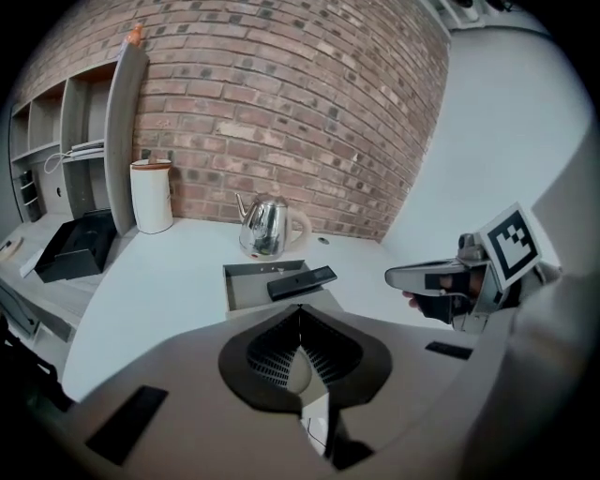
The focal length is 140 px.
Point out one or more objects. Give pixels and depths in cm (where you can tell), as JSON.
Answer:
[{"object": "remote", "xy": [302, 282], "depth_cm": 33.1}, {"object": "white canister", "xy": [152, 195]}, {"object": "steel kettle", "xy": [265, 225], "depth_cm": 37.5}, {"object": "black box", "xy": [74, 246]}]

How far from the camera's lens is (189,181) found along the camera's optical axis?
15.76 inches

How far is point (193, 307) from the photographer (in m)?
0.234

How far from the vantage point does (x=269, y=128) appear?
39.0 centimetres

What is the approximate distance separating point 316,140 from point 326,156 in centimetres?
7.5

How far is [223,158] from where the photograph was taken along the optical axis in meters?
0.401

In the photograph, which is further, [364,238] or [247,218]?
[364,238]

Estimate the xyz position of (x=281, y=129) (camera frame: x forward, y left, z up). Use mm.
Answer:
(402, 53, 359)

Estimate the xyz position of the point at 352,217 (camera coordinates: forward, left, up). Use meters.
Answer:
(0.724, -0.298, 0.103)

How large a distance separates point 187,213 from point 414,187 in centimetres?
121.4

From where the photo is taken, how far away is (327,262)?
514mm

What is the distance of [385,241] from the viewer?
2.989ft

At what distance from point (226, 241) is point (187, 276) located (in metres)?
0.177

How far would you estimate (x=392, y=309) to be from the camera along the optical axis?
15.45 inches

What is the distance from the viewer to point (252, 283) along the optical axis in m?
0.330

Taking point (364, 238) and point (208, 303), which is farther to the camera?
point (364, 238)

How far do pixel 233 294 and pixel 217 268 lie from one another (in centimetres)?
9.9

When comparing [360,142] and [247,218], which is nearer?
[247,218]
